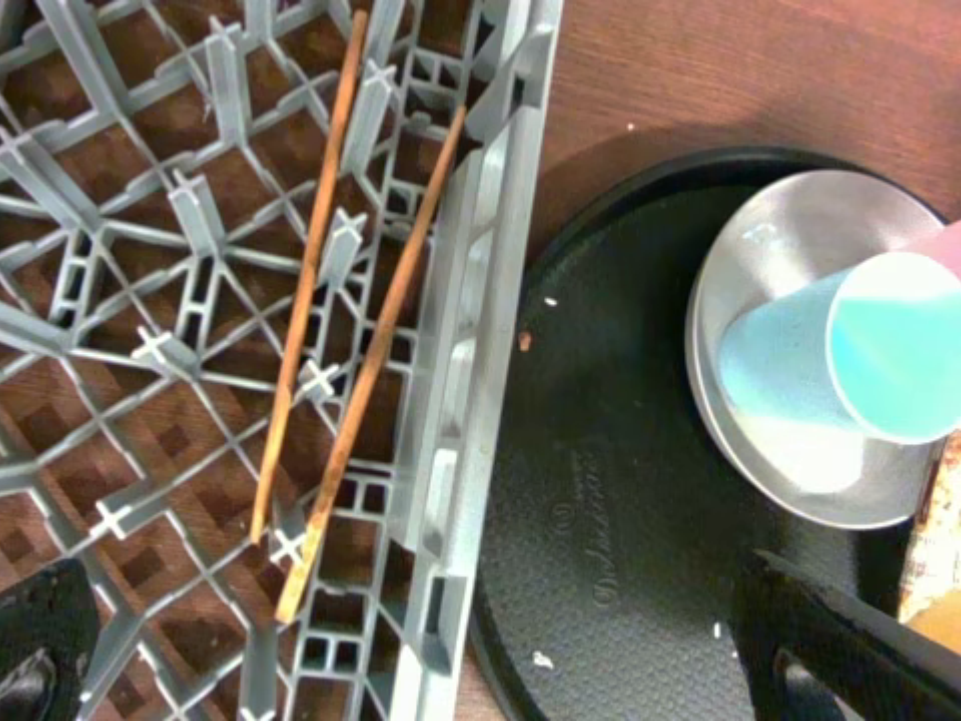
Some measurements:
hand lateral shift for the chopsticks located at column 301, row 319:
Left by 4.9 centimeters.
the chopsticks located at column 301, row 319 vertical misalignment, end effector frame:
Down by 3.3 centimeters.
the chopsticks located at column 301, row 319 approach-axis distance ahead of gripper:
18.4 centimeters.
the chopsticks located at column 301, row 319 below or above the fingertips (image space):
Above.
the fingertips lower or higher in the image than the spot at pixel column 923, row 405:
Lower.
